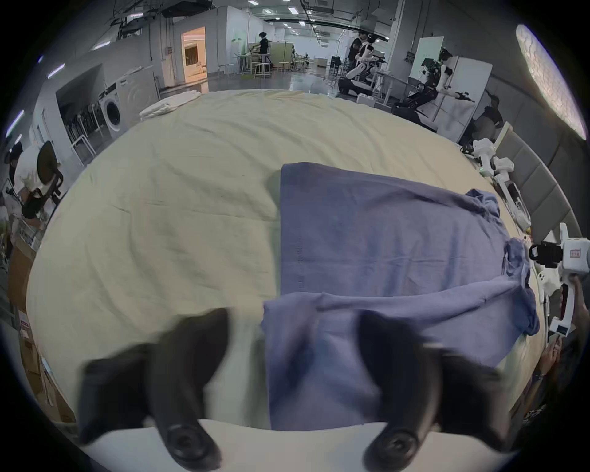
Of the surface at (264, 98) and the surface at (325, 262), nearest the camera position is the surface at (325, 262).
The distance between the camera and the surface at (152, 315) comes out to 12.2 cm.
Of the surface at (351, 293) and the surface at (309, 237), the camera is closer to the surface at (351, 293).
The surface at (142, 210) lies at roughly 18.6 cm from the camera.
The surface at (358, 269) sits 16.6 cm from the camera.
